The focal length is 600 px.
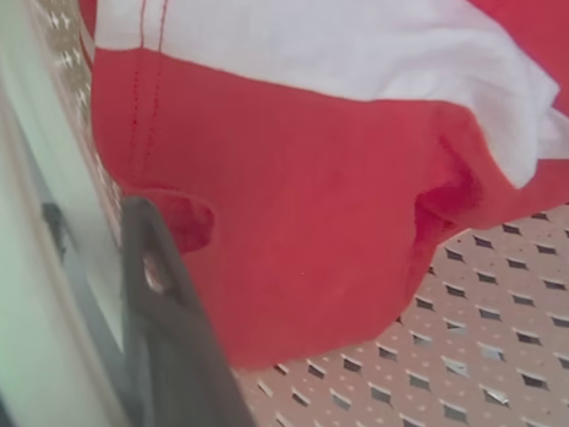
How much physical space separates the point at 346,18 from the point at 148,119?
61 mm

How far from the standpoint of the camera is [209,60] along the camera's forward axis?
167 millimetres

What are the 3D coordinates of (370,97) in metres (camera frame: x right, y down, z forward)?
(0.023, -0.033, 0.183)

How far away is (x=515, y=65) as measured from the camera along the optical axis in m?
0.190

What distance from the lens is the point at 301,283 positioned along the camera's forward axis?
194 millimetres

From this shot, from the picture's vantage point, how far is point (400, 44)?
0.179m

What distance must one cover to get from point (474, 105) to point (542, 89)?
20 mm

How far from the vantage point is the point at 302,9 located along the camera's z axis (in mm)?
168

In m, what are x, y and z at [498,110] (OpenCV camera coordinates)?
(0.060, -0.030, 0.195)

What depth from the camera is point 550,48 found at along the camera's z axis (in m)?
0.191

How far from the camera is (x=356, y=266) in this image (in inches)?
7.89

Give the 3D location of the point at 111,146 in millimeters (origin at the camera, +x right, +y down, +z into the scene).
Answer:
(-49, -19, 169)

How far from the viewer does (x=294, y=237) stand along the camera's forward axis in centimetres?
19.0

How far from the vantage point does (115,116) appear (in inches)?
6.54
